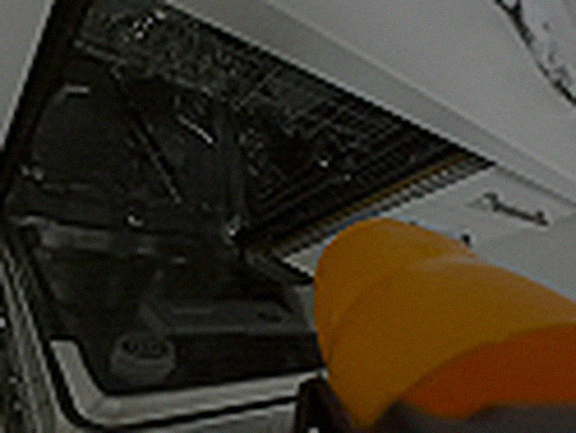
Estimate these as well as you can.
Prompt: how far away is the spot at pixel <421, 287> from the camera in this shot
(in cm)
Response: 12.6

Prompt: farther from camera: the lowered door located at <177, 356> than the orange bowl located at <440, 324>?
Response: Yes.

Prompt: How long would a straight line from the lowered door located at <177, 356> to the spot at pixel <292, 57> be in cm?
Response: 28.0

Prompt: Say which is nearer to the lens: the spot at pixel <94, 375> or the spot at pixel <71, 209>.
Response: spot at pixel <94, 375>

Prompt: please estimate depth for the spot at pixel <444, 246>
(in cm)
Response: 14.7

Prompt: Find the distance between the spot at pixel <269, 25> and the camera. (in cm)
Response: 30.8

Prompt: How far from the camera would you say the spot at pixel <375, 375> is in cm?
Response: 11.6

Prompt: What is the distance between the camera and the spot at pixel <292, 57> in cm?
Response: 34.4

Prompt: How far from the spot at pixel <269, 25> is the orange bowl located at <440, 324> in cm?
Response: 26.4

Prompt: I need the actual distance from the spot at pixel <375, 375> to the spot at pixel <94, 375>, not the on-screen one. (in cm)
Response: 27.2

